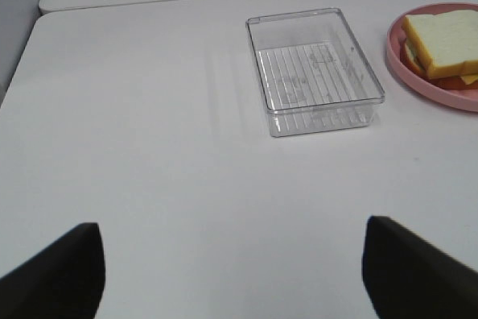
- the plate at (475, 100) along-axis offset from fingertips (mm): 343
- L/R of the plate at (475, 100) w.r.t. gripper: right
